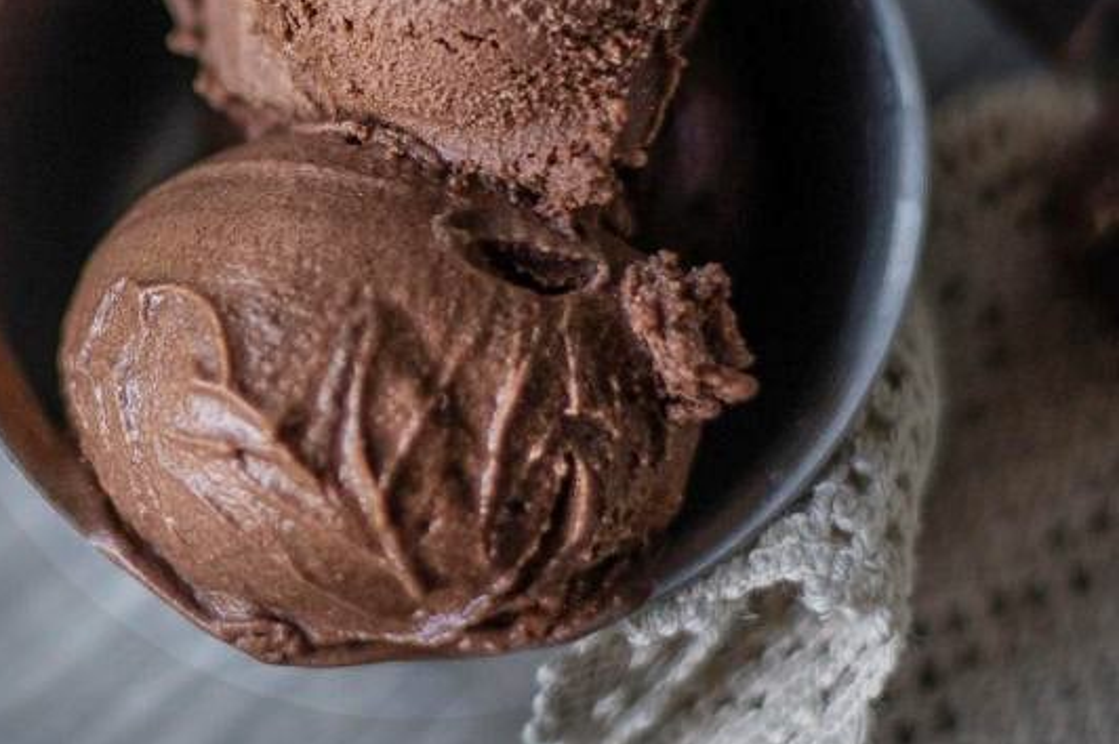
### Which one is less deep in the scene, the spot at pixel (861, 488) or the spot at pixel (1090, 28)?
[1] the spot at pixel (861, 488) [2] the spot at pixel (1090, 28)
1

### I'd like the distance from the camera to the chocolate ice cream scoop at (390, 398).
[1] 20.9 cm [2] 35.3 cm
1

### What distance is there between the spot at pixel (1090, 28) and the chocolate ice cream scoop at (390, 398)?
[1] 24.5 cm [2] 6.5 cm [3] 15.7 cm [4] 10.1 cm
4

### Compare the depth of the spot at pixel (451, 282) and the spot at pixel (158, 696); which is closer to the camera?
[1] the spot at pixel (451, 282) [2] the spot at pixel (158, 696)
1

